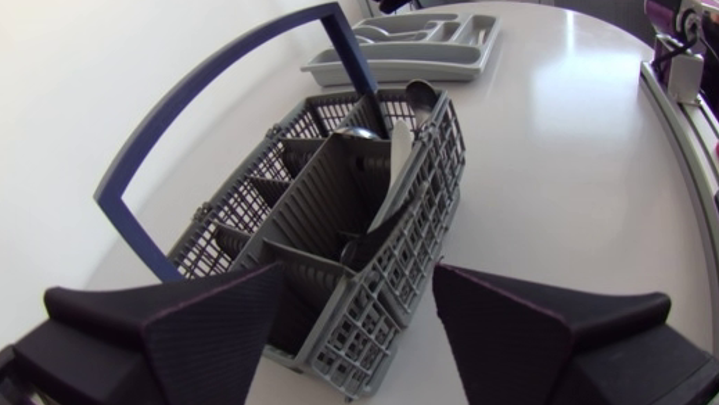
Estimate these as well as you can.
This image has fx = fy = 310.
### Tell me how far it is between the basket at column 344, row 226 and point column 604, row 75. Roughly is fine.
465 mm.

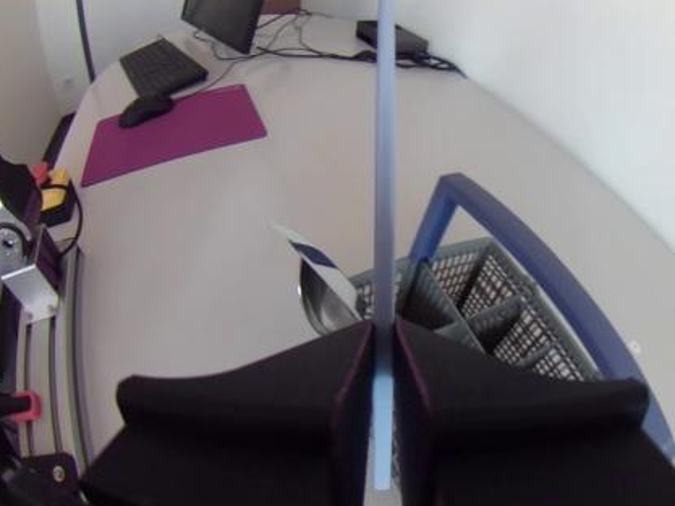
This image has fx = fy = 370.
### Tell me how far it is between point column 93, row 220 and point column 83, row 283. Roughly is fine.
118 mm.

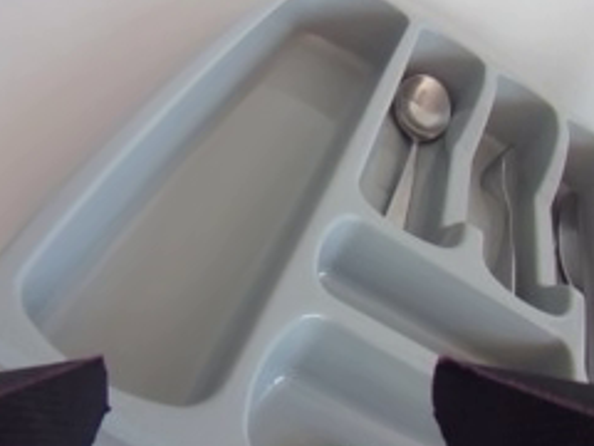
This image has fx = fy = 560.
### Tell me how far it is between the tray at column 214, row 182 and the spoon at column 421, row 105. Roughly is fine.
176 mm.

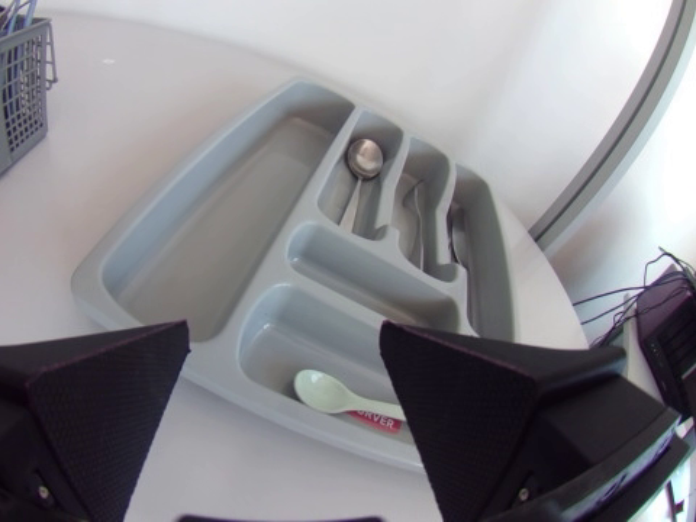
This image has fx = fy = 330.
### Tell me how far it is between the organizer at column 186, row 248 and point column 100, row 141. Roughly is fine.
157 mm.

